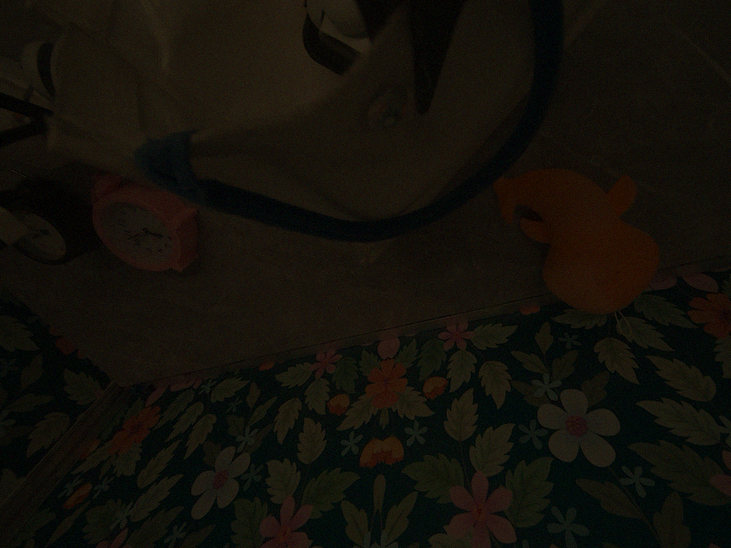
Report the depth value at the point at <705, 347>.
roughly 0.344 metres
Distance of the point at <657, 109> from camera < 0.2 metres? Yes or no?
no
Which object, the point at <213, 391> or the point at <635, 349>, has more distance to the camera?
the point at <213, 391>
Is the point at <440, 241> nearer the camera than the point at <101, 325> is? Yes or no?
yes
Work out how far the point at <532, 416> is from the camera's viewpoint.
roughly 0.374 metres
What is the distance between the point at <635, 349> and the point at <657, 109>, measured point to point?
roughly 0.289 metres
